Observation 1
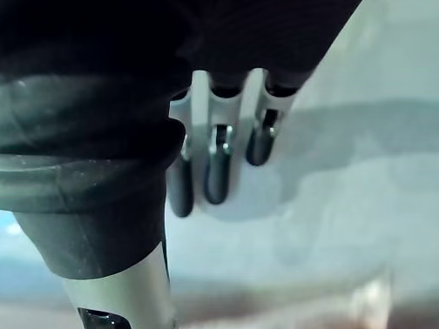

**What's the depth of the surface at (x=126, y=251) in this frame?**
7 centimetres from the camera.

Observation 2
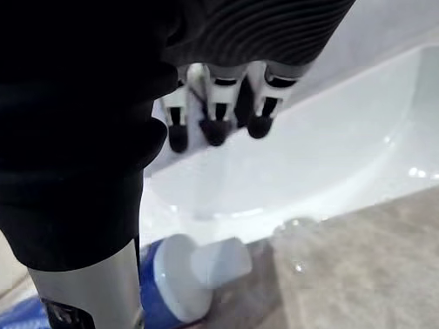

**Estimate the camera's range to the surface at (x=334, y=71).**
Looks like 47 centimetres.

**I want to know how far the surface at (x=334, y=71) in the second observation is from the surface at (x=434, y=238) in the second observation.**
Best guess: 42 centimetres.

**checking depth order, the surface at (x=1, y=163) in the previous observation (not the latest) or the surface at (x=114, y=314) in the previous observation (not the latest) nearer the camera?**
Going with the surface at (x=1, y=163) in the previous observation (not the latest).

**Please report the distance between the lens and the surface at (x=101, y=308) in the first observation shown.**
Roughly 7 centimetres from the viewpoint.

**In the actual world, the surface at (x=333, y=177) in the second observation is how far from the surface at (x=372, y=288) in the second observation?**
31 centimetres

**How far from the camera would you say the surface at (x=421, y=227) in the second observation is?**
Looks like 12 centimetres.

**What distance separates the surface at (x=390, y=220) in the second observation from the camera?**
13 centimetres from the camera.

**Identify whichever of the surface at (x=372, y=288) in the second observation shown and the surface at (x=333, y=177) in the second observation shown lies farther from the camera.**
The surface at (x=333, y=177) in the second observation shown is further.

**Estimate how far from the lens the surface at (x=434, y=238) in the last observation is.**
11 centimetres, roughly.

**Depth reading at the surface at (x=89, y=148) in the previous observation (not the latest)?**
Around 5 centimetres.

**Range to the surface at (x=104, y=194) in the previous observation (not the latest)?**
The depth is 5 centimetres.

